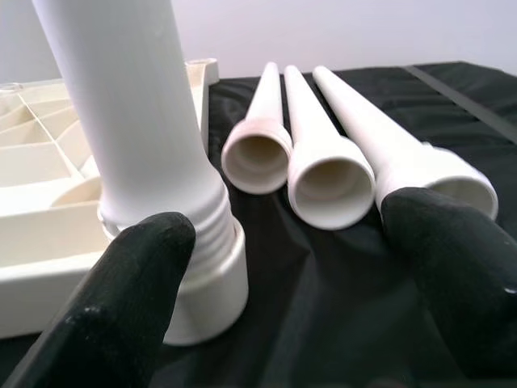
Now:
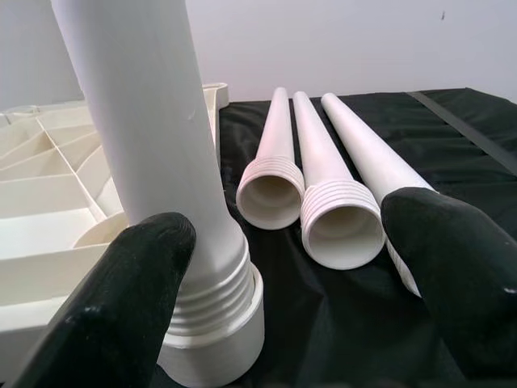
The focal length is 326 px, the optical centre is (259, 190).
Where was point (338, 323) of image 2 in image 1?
[325, 279]
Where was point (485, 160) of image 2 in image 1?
[477, 125]
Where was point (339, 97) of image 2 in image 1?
[332, 71]
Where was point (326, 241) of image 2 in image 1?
[315, 201]
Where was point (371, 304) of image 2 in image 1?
[359, 260]
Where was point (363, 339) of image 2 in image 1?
[350, 293]
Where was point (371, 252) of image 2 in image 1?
[361, 211]
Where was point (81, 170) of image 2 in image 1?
[62, 138]
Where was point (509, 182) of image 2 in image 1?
[502, 146]
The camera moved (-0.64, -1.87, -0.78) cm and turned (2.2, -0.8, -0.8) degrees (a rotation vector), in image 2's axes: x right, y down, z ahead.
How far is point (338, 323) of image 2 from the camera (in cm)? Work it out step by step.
In image 1: (325, 279)
Lens distortion: small
Corrected for the turn = (325, 279) rotated by (-2.2, 0.8, 0.8) degrees = (329, 294)
Parallax in y = 294 - 323 = -29 px
Pixels from centre = 294 - 190 = 104 px
Depth = (focal length * move down - pixels from centre * move ahead) / parallax = (326 * (-1.87) - 104 * (-0.78)) / (-29) = (-609.62 - (-81.12)) / (-29) = -528.5 / (-29) = 18.2 cm
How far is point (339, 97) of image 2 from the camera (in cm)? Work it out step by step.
In image 1: (332, 71)
Lens distortion: small
Corrected for the turn = (332, 71) rotated by (-2.2, 0.8, 0.8) degrees = (337, 86)
Parallax in y = 86 - 97 = -11 px
Pixels from centre = 86 - 190 = -104 px
Depth = (focal length * move down - pixels from centre * move ahead) / parallax = (326 * (-1.87) - (-104) * (-0.78)) / (-11) = (-609.62 - 81.12) / (-11) = -690.74 / (-11) = 62.8 cm
